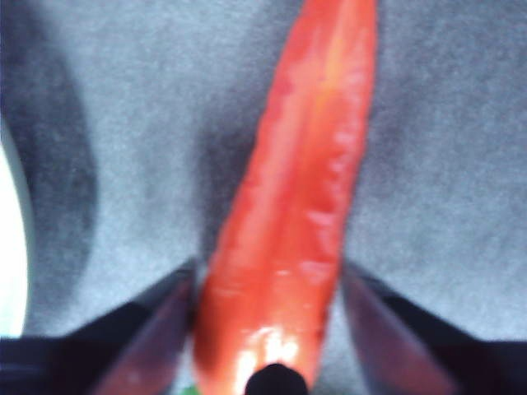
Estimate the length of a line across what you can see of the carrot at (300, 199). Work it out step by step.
True size: about 2.9 cm
Edge pixels: (239, 186), (347, 210)
Size in the image = sqrt((347 - 239)^2 + (210 - 186)^2) = 111 px
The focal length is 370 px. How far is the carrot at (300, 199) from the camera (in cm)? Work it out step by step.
Distance = focal length * true size / size in the image = 370 * 2.9 / 111 = 9.7 cm
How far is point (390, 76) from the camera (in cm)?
11.7
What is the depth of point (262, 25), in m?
0.116
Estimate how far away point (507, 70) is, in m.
0.114
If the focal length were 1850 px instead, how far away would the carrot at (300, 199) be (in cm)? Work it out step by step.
Distance = focal length * true size / size in the image = 1850 * 2.9 / 111 = 48.3 cm
